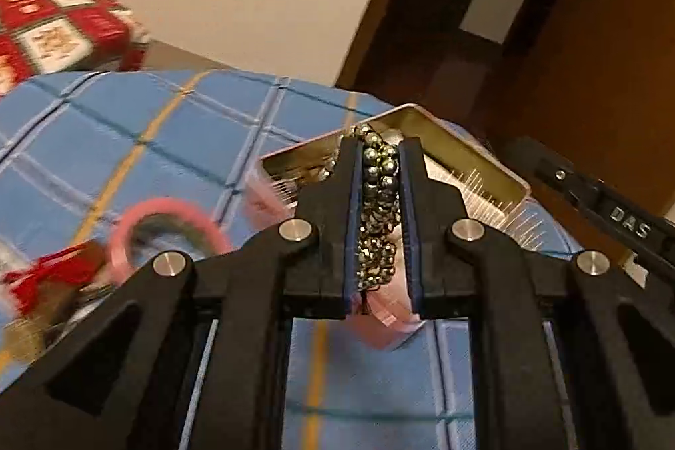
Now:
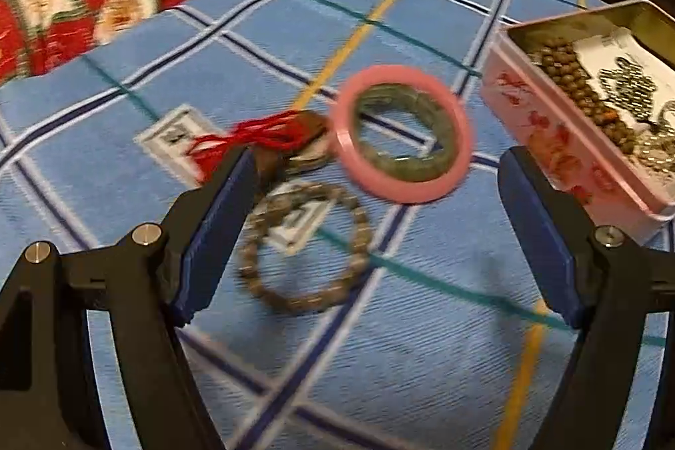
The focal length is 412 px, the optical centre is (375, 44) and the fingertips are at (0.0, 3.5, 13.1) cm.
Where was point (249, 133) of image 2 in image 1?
[48, 269]
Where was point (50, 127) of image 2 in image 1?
out of view
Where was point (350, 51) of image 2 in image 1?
[126, 173]
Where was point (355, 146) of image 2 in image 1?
[132, 274]
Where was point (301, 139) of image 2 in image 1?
[89, 272]
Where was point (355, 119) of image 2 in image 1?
[131, 248]
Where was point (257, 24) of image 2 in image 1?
[46, 144]
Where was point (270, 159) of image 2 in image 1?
[66, 291]
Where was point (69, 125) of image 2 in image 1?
out of view
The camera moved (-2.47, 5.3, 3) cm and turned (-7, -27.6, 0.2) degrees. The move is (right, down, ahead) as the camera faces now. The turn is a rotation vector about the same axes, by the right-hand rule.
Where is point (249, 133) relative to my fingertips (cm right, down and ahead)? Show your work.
Same point in image 1: (48, 269)
Lens distortion: too large to triangulate
Estimated depth ≈ 18.0 cm
Right of the camera ≈ -5.8 cm
Down from the camera ≈ 4.1 cm
From the fingertips = (right, down, depth) - fingertips = (-5.8, 4.1, 18.0) - (0.0, 3.5, 13.1) = (-5.8, 0.6, 4.9) cm
Between the fingers? no
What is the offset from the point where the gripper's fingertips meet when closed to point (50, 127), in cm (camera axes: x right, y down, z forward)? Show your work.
Same point in image 1: out of view, so can't triangulate
Estimated depth ≈ 15.0 cm
Right of the camera ≈ -15.8 cm
Down from the camera ≈ 4.0 cm
From the fingertips = (right, down, depth) - fingertips = (-15.8, 4.0, 15.0) - (0.0, 3.5, 13.1) = (-15.8, 0.5, 1.9) cm
Between the fingers? no
